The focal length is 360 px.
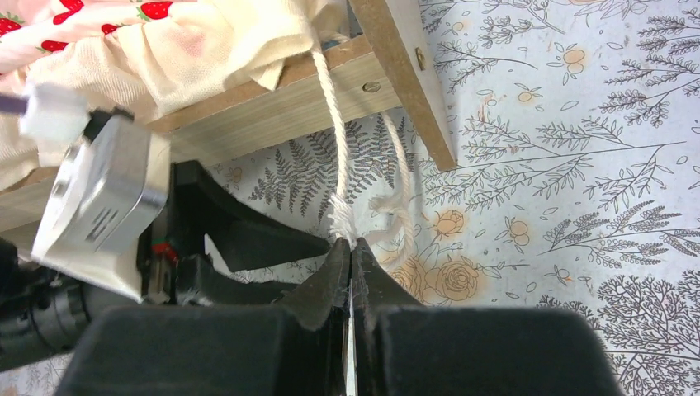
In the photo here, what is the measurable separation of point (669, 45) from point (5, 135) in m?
0.44

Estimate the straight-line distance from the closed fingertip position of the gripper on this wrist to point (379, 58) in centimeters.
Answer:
8.1

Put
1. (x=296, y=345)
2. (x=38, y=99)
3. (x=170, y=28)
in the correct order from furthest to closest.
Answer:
(x=170, y=28)
(x=38, y=99)
(x=296, y=345)

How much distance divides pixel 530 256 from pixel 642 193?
0.07 m

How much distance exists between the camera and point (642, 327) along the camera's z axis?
191mm

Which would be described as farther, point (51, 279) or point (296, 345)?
point (51, 279)

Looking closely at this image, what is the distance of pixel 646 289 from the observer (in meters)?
0.20

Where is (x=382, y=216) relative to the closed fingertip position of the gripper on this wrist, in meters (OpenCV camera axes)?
(0.023, -0.007, 0.124)

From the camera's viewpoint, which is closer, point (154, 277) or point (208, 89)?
point (154, 277)

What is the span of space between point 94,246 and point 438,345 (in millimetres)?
152

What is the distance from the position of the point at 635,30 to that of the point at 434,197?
174 mm

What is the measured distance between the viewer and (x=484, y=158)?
0.834 feet

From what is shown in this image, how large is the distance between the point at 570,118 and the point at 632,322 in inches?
5.15

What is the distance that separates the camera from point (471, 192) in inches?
9.88

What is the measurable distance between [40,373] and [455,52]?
53.0 cm

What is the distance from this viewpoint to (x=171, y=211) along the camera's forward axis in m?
0.18

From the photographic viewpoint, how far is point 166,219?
0.590ft

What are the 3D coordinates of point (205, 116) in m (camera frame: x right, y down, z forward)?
(-0.084, -0.049, 0.202)

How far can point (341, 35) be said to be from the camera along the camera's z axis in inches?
7.07

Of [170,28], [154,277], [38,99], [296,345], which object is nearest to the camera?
[296,345]

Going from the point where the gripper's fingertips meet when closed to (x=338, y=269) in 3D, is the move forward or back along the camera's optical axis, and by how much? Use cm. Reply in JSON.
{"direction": "back", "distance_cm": 4.5}

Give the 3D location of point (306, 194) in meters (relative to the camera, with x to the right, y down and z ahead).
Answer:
(-0.040, -0.007, 0.309)

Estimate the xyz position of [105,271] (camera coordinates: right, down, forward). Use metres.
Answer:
(-0.101, 0.028, 0.144)

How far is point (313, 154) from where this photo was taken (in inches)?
12.55

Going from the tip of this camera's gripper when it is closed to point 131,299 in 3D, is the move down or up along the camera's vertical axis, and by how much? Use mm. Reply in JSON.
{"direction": "down", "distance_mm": 31}

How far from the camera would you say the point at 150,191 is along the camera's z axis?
0.432 feet

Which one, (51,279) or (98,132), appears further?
(51,279)
